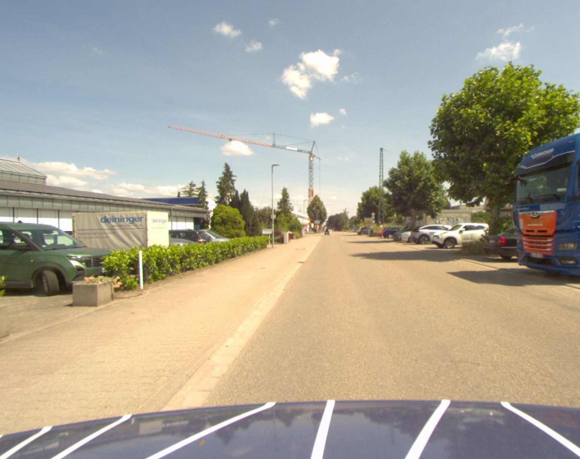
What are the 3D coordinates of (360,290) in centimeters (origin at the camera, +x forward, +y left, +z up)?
(846, -185, -156)

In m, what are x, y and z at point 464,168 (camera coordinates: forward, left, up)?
(13.99, -7.66, 2.66)

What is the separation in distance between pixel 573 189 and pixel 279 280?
8.10 meters

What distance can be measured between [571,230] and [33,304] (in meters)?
12.5

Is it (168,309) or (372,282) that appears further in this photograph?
(372,282)

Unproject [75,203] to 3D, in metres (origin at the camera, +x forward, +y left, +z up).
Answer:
(22.52, 12.81, 1.57)

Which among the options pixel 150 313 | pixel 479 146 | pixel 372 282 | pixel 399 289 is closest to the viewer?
pixel 150 313

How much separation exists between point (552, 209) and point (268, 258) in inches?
523

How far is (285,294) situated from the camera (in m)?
8.66

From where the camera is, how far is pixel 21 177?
27.9m

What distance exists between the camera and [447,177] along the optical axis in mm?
14815

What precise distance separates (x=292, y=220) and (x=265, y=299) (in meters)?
50.1

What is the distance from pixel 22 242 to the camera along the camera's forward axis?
886 centimetres

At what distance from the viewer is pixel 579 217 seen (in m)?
7.08

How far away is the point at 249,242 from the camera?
20.4 meters

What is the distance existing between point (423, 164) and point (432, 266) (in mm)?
20696

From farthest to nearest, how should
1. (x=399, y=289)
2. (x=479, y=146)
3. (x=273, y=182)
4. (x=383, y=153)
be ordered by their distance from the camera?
(x=383, y=153) → (x=273, y=182) → (x=479, y=146) → (x=399, y=289)

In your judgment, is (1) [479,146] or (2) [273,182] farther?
(2) [273,182]

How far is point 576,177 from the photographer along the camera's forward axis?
7.08 meters

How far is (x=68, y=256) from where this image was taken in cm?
896

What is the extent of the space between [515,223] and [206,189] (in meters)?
33.3

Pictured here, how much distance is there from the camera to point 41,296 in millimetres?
8807

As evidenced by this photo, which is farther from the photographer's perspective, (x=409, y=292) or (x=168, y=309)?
(x=409, y=292)
